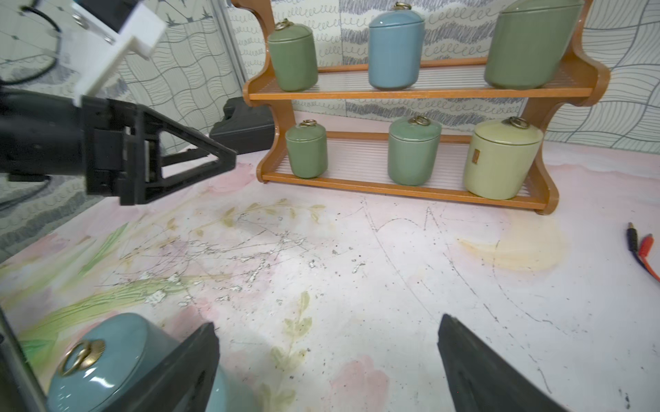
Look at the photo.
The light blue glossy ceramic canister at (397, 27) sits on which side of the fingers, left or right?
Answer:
right
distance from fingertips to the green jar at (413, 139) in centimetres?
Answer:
about 31.6 cm
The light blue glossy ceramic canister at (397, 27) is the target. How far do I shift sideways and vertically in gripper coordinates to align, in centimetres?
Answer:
right: 8.6 cm; up: 14.0 cm
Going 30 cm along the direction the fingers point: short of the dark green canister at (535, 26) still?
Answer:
nope
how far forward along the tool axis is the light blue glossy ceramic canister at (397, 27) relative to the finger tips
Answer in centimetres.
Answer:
about 28.9 cm
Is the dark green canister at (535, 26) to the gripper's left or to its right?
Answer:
right
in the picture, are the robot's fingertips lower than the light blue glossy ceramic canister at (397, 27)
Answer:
yep
